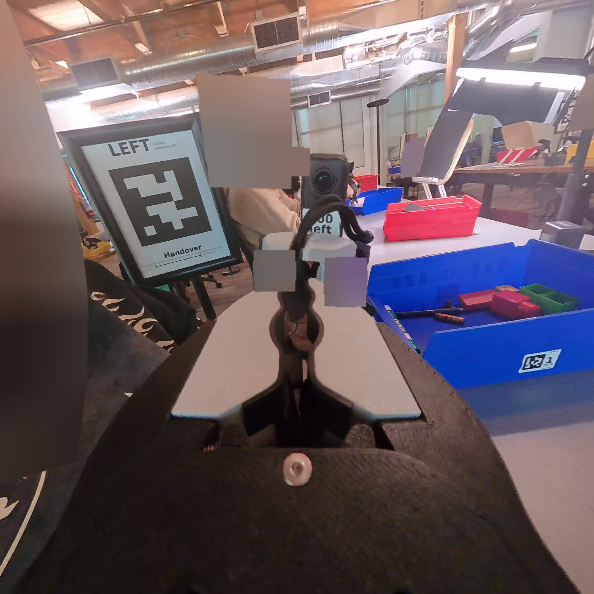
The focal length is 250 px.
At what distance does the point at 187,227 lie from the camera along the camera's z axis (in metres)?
0.554

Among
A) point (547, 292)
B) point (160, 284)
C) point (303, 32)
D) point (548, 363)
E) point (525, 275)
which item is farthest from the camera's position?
point (303, 32)

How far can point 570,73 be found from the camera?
56.3 centimetres

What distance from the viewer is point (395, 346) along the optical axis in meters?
0.085

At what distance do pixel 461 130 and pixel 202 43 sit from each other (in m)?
4.391

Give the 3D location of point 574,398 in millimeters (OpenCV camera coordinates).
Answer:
(309, 114, 279)

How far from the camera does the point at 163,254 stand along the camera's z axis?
55.6cm

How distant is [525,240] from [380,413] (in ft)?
3.034

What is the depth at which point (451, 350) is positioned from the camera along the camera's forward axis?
0.891 ft

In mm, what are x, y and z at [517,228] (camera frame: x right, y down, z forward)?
(724, -223, 824)

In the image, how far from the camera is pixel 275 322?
0.096 meters

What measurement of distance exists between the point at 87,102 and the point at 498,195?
6.546 m

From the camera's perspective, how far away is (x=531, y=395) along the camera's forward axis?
0.953 feet

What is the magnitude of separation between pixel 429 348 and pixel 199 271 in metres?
0.507

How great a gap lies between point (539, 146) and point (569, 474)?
10.425 feet

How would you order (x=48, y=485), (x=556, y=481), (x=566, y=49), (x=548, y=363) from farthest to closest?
(x=566, y=49) > (x=548, y=363) > (x=556, y=481) > (x=48, y=485)

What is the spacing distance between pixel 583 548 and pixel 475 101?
91.0cm

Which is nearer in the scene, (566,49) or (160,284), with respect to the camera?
(160,284)

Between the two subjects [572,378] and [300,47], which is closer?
[572,378]

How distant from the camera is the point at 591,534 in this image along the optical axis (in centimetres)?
18.7

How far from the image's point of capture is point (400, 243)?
0.891 m

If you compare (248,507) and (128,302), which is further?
(128,302)

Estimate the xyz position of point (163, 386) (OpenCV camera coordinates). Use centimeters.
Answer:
(-3.8, 2.5, 7.0)
